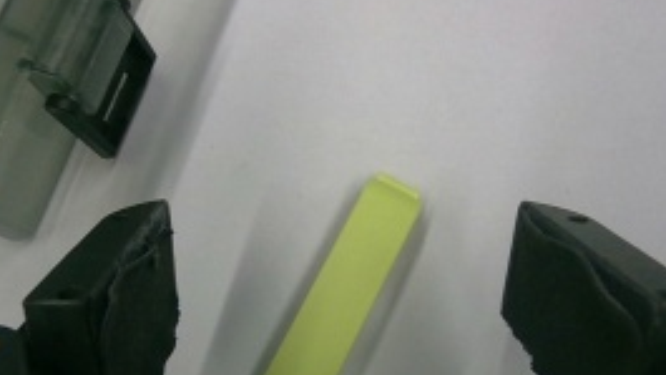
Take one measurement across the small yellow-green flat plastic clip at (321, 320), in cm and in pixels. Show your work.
True size: about 1.4 cm
Edges: (300, 310), (358, 339)
Size in pixels = sqrt((358 - 300)^2 + (339 - 310)^2) = 65 px
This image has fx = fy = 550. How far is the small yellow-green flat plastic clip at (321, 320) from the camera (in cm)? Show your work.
Distance = focal length * true size / size in pixels = 550 * 1.4 / 65 = 11.8 cm
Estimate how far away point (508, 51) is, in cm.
13.3
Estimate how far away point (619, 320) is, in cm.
7.0
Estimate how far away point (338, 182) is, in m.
0.126
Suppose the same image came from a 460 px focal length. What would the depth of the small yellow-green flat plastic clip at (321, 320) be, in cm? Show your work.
Distance = focal length * true size / size in pixels = 460 * 1.4 / 65 = 9.9 cm
